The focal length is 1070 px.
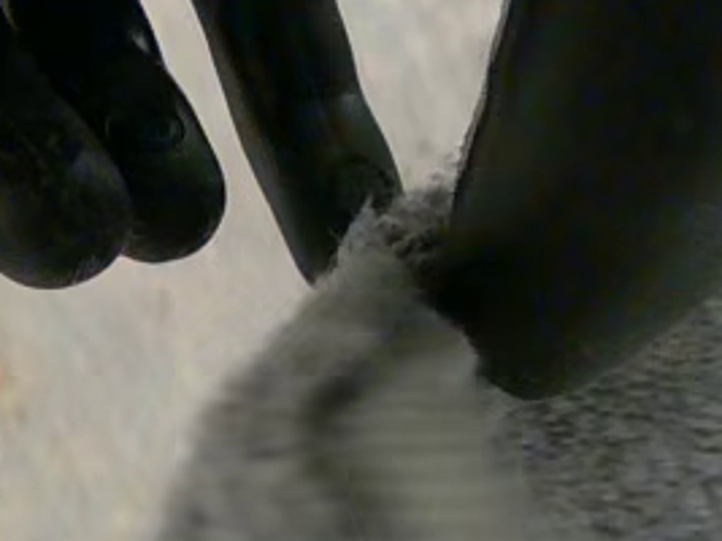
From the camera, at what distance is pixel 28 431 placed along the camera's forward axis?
61.9 centimetres

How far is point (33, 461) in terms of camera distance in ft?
2.020

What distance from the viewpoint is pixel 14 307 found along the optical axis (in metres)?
0.631

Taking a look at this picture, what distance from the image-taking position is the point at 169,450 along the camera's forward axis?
0.645 metres
